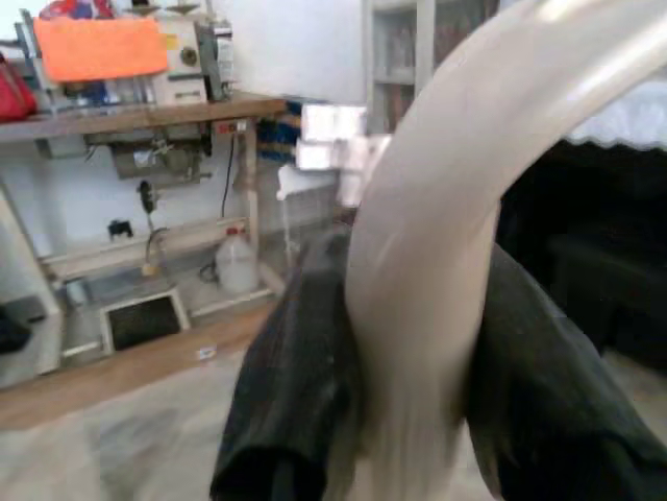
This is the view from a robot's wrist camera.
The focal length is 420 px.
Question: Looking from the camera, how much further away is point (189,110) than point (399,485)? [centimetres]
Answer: 96.5cm

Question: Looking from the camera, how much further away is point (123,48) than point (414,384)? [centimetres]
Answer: 93.5cm

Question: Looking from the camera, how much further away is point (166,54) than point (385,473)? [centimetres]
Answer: 97.5cm

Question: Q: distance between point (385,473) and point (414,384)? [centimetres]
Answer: 2.2cm

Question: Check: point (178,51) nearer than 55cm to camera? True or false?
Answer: false

